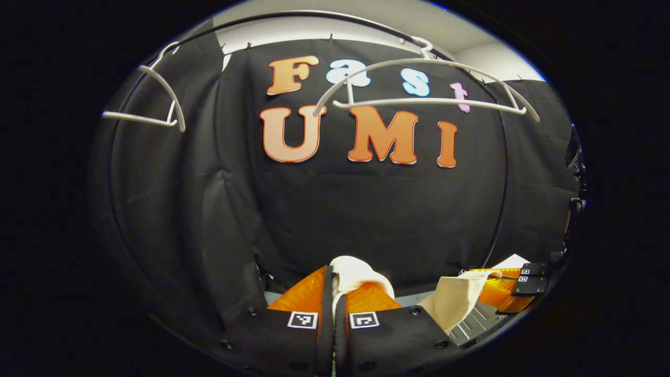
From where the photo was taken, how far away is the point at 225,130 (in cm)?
66.5

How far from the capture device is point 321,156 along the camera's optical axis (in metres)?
0.74

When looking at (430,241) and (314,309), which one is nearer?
(314,309)

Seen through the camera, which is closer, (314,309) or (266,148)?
(314,309)

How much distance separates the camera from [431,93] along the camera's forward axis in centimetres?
66.3

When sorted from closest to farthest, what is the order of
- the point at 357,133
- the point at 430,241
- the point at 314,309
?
the point at 314,309 → the point at 357,133 → the point at 430,241

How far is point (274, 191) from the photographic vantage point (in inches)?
31.16

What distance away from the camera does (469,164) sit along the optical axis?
72.3 centimetres

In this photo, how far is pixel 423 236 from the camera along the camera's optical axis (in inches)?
33.40

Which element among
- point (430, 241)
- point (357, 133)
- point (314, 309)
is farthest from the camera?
point (430, 241)

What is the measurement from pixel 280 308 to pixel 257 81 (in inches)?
38.40

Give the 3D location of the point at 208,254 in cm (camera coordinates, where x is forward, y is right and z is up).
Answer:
(54.3, -56.5, -32.4)

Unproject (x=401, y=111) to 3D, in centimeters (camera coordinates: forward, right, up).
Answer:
(67.0, 32.3, 42.9)

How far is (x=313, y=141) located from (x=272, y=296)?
118.8 centimetres

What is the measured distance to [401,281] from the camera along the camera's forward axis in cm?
94.3

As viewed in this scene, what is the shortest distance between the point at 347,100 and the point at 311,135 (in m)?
0.26

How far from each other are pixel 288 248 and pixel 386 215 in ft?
1.92

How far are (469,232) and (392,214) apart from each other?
2.039 ft

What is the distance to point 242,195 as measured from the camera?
30.94 inches

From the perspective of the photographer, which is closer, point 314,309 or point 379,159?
point 314,309

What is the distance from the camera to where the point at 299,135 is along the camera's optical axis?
2.355 ft

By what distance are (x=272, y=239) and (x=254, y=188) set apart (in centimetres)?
36.0

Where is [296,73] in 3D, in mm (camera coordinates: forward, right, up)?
(623, -186, 663)
